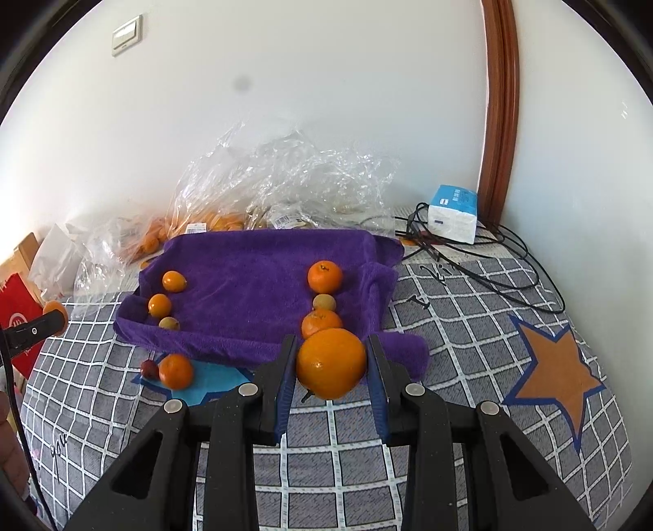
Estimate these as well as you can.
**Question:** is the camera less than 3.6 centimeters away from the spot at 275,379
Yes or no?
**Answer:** No.

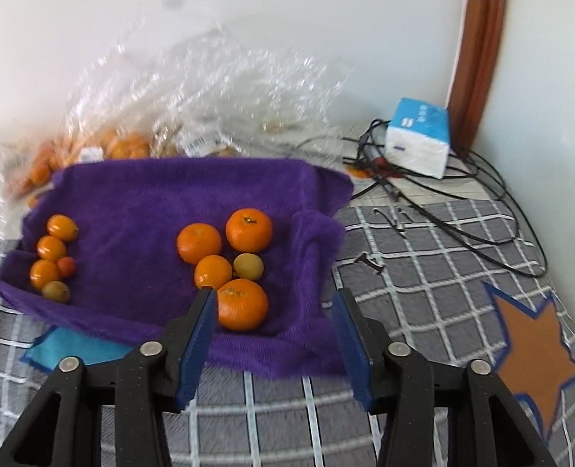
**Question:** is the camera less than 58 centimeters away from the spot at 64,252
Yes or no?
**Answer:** Yes.

